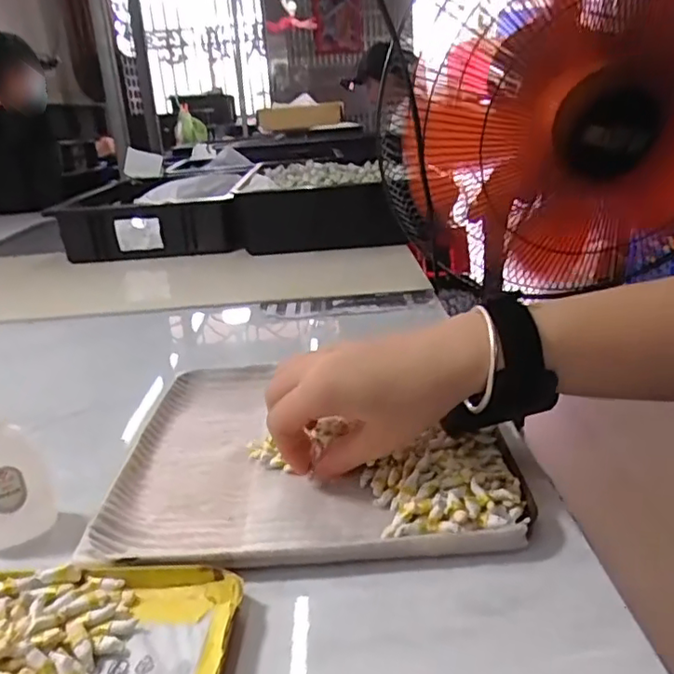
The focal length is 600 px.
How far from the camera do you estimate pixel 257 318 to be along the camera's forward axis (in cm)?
68.5

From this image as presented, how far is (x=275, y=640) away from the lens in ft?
0.869

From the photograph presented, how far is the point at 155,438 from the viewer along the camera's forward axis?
1.388 feet

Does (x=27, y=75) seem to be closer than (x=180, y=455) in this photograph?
No

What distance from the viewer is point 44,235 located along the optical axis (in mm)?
1042

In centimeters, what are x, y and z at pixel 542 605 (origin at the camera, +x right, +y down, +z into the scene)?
(9.3, 12.2, 27.3)

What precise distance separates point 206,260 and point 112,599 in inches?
27.97

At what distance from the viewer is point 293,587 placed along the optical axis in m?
0.292

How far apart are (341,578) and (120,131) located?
1.236m

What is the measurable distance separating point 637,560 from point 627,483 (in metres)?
0.140

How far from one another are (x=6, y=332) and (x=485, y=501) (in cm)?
56.5

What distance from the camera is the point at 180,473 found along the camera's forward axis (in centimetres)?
39.0

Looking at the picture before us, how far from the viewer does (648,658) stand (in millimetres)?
243

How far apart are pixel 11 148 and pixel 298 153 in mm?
693

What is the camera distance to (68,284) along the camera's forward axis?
996 millimetres

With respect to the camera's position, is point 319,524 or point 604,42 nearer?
point 319,524

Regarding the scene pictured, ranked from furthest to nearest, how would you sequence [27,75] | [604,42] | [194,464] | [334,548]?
[27,75] → [604,42] → [194,464] → [334,548]

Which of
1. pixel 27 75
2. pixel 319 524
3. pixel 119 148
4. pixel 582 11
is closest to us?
pixel 319 524

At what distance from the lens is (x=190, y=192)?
1.050 metres

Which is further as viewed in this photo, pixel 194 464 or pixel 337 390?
pixel 194 464

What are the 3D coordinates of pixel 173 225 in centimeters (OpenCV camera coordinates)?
(-25.4, -17.3, 93.5)

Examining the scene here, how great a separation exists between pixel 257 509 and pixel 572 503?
1004 millimetres

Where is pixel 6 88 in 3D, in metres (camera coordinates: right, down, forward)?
(-1.059, -0.794, 1.924)
